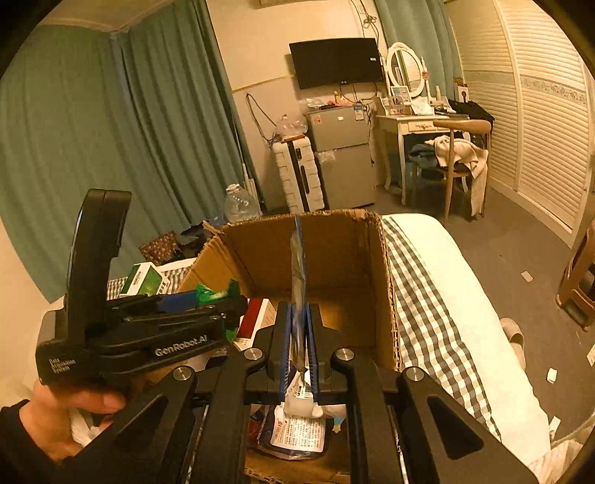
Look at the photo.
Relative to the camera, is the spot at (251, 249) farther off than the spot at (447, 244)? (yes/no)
No
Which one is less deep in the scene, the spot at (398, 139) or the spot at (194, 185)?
spot at (398, 139)
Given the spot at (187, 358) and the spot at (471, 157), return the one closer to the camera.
spot at (187, 358)
